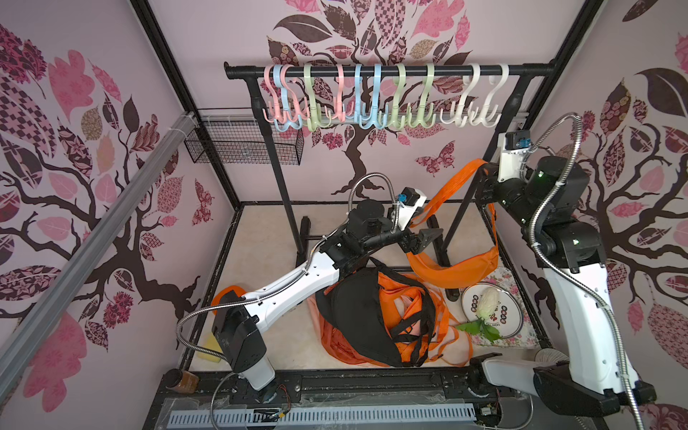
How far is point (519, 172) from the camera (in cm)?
47.8
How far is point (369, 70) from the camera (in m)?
0.513
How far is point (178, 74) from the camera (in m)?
0.808
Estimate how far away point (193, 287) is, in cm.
93.5
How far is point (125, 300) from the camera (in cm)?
65.4
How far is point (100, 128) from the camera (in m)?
0.589
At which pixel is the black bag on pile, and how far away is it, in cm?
(381, 312), 80.5 cm
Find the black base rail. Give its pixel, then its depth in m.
(436, 385), 0.759 m
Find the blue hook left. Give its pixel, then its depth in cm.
(277, 70), 51.2 cm
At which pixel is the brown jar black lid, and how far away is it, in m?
(175, 380), 0.673 m
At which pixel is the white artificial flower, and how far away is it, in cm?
(487, 303), 86.6 cm
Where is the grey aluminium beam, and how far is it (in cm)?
(68, 275), 49.7 cm
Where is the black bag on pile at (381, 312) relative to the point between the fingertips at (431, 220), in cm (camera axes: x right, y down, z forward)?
-10.6, 28.0, 15.6
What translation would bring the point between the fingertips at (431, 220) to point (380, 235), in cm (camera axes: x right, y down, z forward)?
-13.4, 3.4, -7.2
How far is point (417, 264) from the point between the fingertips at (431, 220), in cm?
19.7
